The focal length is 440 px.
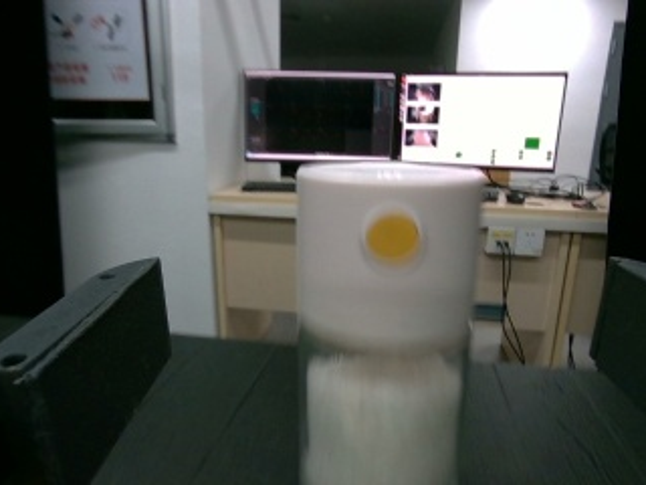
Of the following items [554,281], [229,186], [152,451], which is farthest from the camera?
[229,186]

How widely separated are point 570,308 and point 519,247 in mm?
269

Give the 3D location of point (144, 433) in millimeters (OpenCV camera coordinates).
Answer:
(-197, 211, 490)

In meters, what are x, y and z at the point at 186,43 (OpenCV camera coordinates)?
(-0.417, -0.611, 1.358)

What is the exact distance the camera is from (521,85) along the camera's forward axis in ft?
5.01

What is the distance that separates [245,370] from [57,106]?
127.5cm

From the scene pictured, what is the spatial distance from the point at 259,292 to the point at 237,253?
0.507 feet

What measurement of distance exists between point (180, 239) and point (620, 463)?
135.8 centimetres

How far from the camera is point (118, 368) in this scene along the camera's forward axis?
7.4cm

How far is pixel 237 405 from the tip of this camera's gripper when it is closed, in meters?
0.49

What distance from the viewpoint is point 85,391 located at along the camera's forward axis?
66 mm

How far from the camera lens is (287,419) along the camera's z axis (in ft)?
1.71

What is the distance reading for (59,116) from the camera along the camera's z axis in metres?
1.46

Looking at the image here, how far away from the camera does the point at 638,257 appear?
1.08m

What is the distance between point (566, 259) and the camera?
51.79 inches

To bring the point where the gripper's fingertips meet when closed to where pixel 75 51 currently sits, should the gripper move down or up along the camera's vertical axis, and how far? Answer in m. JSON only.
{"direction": "up", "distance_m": 0.596}

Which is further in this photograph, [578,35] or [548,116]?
[578,35]

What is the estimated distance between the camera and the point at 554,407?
54.8 centimetres

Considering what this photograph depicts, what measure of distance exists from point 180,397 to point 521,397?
1.456ft

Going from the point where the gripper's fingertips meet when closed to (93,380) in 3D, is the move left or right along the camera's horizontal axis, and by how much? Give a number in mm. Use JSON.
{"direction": "left", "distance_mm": 48}

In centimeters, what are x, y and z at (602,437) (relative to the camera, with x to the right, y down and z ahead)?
(32.3, 22.5, 49.0)

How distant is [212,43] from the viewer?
4.656ft

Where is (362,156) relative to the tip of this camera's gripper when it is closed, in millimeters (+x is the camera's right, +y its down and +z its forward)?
(140, -337, 1577)

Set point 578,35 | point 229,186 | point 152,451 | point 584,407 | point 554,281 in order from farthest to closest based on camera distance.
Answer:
1. point 578,35
2. point 229,186
3. point 554,281
4. point 584,407
5. point 152,451

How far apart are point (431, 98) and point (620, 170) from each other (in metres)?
0.73

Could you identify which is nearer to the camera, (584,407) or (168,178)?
(584,407)
